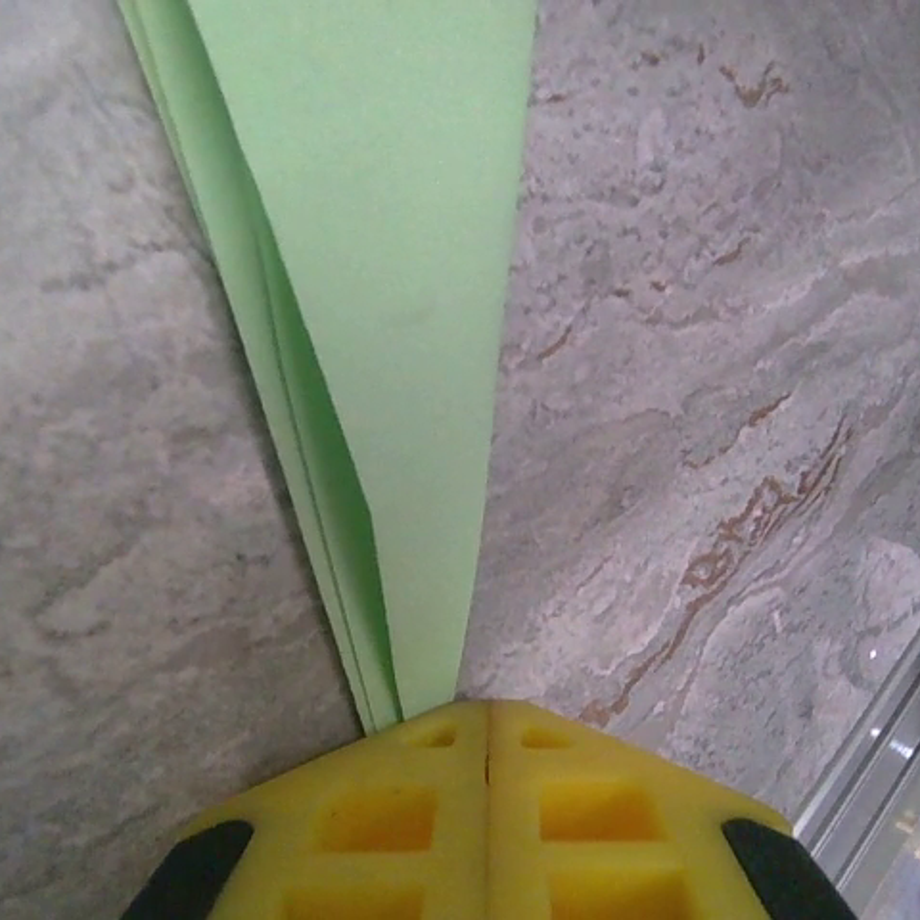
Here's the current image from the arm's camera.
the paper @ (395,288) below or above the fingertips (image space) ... above
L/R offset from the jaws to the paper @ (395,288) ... left by 0.008 metres
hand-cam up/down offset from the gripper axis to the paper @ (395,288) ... up by 0.056 metres
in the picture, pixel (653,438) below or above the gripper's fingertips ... above
